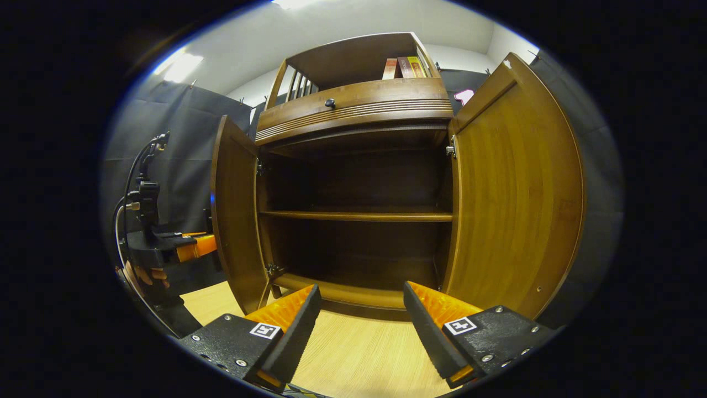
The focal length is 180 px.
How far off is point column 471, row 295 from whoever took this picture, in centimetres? 19.1 centimetres.
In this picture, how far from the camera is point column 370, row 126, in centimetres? 37.6 centimetres.
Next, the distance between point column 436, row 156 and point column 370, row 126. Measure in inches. 14.9 inches.
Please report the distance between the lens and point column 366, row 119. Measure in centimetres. 36.6 centimetres.
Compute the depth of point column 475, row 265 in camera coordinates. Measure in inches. 8.2 inches.
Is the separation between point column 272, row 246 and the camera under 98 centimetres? Yes.
